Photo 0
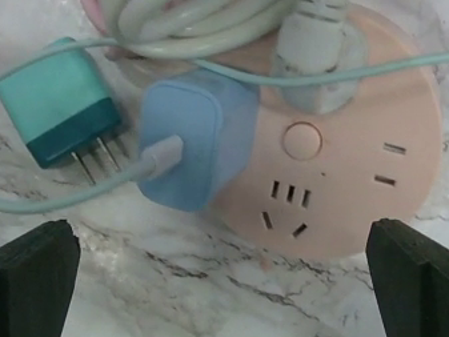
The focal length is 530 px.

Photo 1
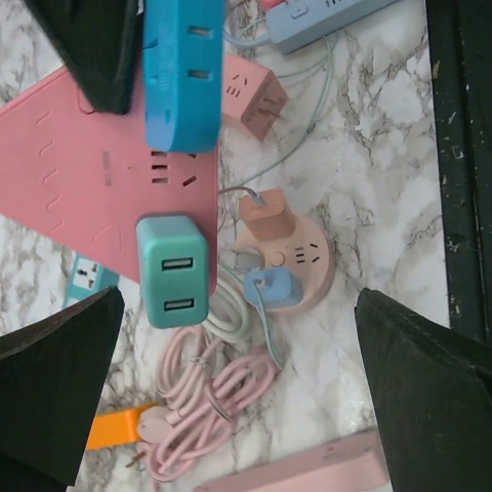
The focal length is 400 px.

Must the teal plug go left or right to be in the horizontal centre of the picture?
Right
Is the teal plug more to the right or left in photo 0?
Left
